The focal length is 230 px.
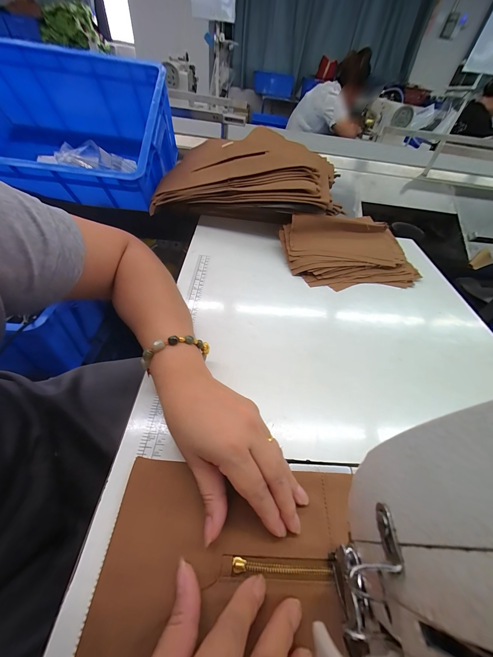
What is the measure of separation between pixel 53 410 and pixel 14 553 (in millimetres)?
159

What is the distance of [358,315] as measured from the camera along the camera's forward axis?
1.449 feet

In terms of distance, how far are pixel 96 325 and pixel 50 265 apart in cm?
56.0

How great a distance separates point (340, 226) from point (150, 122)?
1.570 feet

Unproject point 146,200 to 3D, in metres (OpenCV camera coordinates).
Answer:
(-0.234, -0.298, 0.542)

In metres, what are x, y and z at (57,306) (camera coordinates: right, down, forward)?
(-0.430, -0.050, 0.530)

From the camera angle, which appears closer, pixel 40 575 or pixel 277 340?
pixel 40 575

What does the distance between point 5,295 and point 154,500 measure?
0.745 ft

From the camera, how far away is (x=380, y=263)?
454mm

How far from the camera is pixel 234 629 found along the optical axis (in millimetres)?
135

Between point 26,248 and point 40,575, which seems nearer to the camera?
point 26,248

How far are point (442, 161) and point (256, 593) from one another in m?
1.209

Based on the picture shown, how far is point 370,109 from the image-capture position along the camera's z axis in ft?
4.992

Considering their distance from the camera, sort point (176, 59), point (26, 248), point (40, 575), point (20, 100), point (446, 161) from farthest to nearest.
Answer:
point (176, 59) → point (446, 161) → point (20, 100) → point (40, 575) → point (26, 248)

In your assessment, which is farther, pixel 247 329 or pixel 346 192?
pixel 346 192

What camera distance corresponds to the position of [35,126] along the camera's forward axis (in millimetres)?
677

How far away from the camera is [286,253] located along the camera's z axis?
461 millimetres

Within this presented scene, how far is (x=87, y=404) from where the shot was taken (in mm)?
373

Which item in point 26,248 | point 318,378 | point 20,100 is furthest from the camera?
point 20,100

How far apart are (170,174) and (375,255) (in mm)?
498

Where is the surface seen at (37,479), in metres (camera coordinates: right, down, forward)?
(-0.275, 0.200, 0.307)

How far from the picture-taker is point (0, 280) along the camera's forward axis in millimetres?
201

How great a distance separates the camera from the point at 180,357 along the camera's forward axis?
0.237 metres
